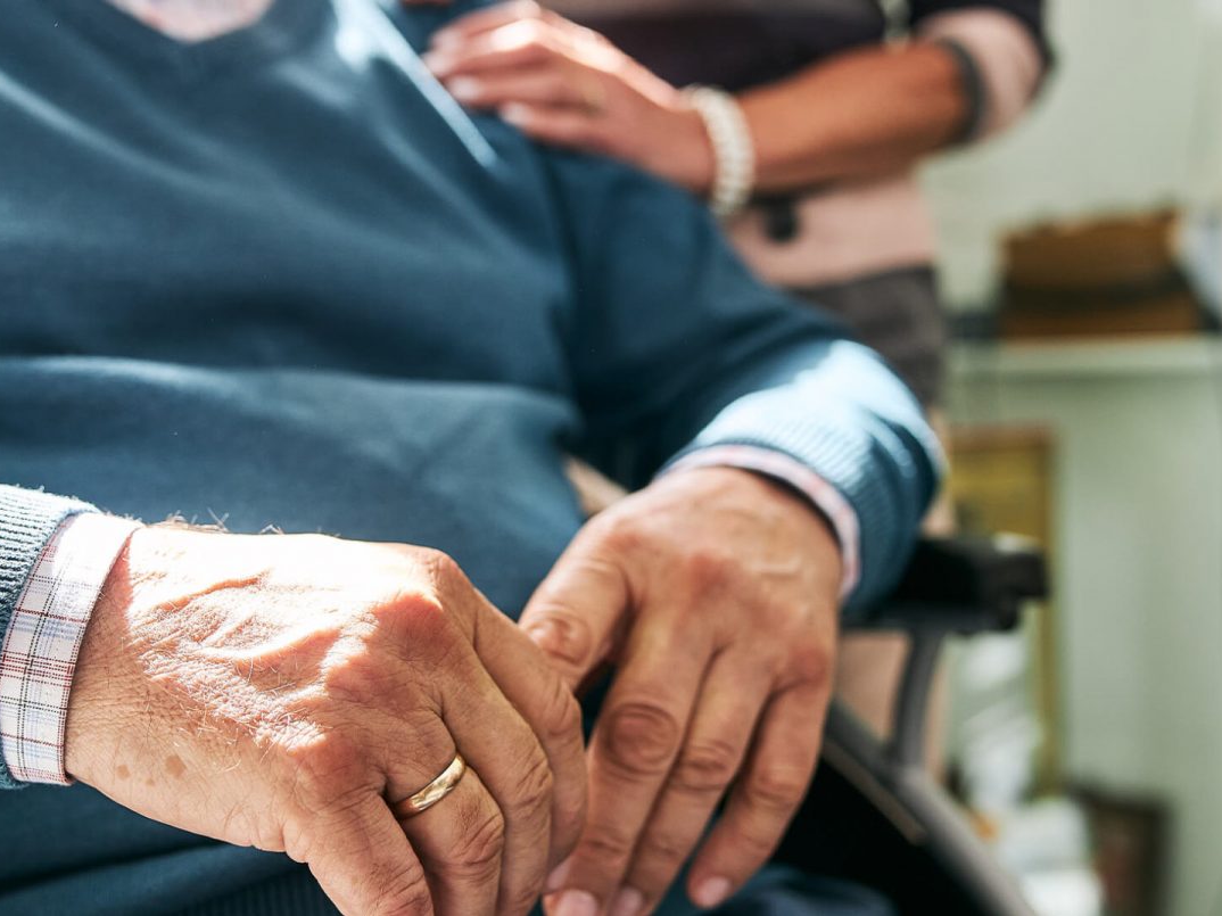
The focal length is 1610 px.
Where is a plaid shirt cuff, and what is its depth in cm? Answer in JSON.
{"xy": [52, 643], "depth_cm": 43.7}
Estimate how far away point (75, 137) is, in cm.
61.1
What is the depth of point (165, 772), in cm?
44.1
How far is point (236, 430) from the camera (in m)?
0.585
